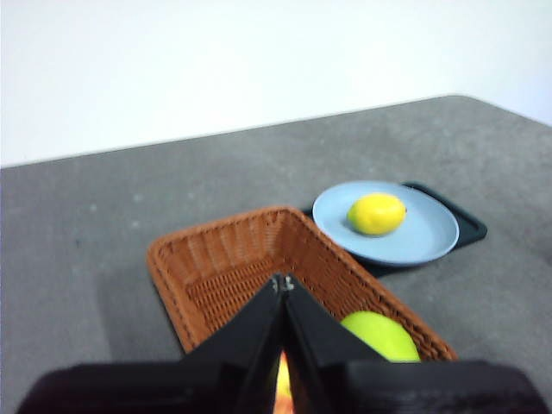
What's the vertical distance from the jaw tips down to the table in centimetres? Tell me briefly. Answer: To bring its tips level with the table, the hand must descend 24.8cm.
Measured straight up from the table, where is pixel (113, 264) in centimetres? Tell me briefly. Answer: Pixel (113, 264) is 0.0cm above the table.
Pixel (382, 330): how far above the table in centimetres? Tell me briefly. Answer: Relative to the table, the height of pixel (382, 330) is 8.5cm.
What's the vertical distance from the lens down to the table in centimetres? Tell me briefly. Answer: The lens's height over the table is 34.4cm.
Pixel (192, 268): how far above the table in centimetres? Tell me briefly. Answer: Measured up from the table, pixel (192, 268) is at 2.3cm.
